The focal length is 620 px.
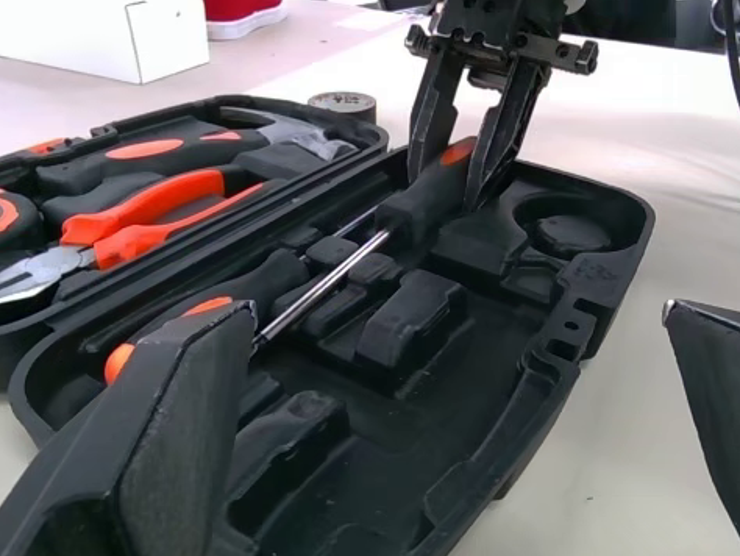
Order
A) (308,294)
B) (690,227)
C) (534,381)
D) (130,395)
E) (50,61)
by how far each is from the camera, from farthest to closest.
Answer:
(50,61)
(690,227)
(308,294)
(534,381)
(130,395)

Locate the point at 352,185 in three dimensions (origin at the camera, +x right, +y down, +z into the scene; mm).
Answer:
(-8, -45, 298)

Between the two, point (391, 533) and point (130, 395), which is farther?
point (391, 533)

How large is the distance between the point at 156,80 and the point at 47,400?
42.7 cm

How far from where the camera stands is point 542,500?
0.174 metres

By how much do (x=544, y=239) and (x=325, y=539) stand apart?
16.7cm

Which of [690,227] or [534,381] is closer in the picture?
[534,381]

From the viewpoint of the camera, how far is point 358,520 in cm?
15.8

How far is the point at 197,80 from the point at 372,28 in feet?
0.904

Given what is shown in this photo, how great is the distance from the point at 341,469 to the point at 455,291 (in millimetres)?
83

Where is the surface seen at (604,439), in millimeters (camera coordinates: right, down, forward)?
(76, 53, 193)

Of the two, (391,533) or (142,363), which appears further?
(391,533)

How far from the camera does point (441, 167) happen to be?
28.6cm

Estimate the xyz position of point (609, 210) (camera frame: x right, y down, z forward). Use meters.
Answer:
(0.114, -0.032, 0.285)

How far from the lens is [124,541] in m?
0.061

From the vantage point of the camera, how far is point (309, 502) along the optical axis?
0.164 meters

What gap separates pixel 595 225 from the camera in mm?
282

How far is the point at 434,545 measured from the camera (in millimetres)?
134

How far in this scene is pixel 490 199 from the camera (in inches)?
11.49

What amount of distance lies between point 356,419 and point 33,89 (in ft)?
1.533

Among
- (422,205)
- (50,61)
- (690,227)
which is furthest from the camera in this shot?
(50,61)

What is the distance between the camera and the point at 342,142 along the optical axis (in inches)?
13.33

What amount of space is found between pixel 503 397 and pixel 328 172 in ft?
0.496
